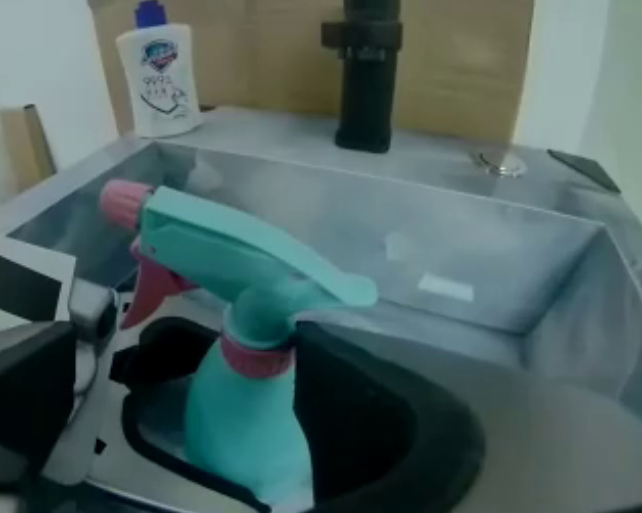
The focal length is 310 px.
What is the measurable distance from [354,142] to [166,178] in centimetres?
20.5

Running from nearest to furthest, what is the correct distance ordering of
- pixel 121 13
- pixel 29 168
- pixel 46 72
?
pixel 121 13, pixel 46 72, pixel 29 168

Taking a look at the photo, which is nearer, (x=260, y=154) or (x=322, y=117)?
(x=260, y=154)

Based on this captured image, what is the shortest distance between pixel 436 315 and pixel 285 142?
0.23m

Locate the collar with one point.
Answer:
[250,358]

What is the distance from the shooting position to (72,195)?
0.637 feet

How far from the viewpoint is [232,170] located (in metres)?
0.28

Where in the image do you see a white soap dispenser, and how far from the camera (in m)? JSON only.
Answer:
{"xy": [160, 76], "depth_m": 0.232}

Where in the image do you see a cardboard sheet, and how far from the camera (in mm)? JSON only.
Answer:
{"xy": [250, 33], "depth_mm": 307}

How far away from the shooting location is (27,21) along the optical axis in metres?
0.32

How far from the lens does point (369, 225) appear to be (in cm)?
28.3

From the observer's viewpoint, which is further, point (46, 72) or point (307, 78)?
point (46, 72)

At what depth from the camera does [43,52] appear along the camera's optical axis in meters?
0.37

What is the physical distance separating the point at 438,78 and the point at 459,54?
33 millimetres

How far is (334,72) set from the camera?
32.4 centimetres

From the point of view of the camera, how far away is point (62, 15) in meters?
0.31

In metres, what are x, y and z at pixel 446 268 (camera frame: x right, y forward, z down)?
(0.110, 0.293, 0.013)

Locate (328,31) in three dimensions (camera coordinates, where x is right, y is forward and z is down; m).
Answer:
(0.012, 0.133, -0.108)

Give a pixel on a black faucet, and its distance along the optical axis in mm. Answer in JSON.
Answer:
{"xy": [362, 64], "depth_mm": 229}

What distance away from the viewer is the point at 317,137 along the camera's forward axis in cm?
30.0

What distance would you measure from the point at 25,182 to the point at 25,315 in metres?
0.97
